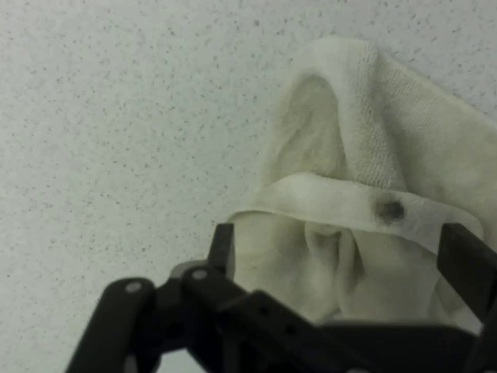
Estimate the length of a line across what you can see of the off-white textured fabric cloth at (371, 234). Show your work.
Physical size: about 16.0 cm
Opposite edges: (318, 320), (456, 98)
Size in pixels = sqrt((456 - 318)^2 + (320 - 98)^2) = 261 px
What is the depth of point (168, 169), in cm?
24.5
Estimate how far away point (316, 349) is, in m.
0.08
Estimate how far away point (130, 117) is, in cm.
23.7
